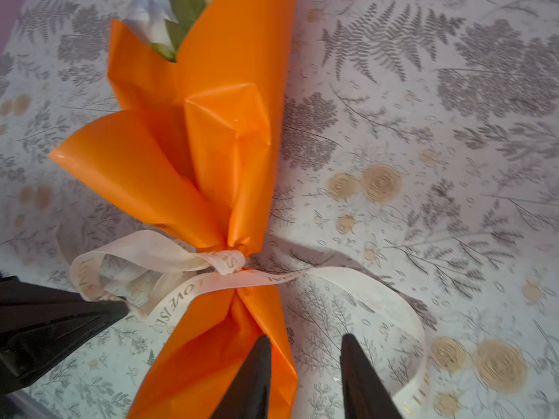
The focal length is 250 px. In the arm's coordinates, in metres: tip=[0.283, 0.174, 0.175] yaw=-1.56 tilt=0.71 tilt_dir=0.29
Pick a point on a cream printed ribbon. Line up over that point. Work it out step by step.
Cream printed ribbon: at (149, 251)
Spot straight below the gripper: (340, 298)
Offset right in the image: about -0.141 m
Offset up in the image: about 0.041 m
Image right, in the arm's axes = (cos(yaw), sin(yaw)) = (cos(-1.56), sin(-1.56)) = (0.011, -1.000)
Image up, in the arm's axes = (-sin(yaw), cos(yaw)) = (1.000, 0.011)
Move = offset right * image right + offset up * image up = -0.141 * (0.011, -1.000) + 0.041 * (1.000, 0.011) = (0.039, 0.141) m
New position = tip + move = (0.283, 0.174) + (0.039, 0.141) = (0.322, 0.315) m
Distance to move = sqrt(0.039^2 + 0.141^2) = 0.146 m
Lined up to begin with (within 0.02 m)? 0.146 >= 0.02, so no
